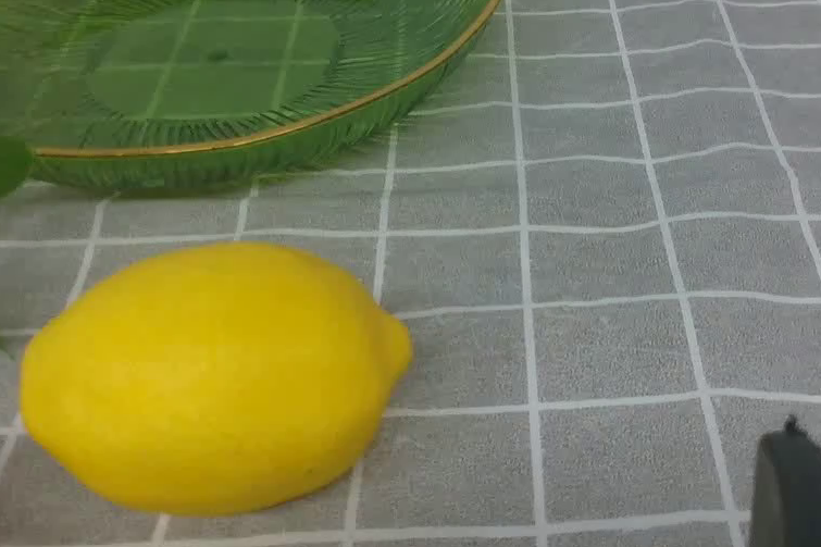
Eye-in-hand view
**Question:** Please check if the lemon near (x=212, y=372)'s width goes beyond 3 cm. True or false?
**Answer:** True.

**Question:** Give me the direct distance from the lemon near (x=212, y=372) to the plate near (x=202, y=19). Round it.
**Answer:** 27 cm.

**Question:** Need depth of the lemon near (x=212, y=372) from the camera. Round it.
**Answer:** 22 cm.

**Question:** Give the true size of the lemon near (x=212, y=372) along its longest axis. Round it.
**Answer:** 9 cm.

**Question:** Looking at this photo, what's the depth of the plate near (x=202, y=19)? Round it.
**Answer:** 44 cm.

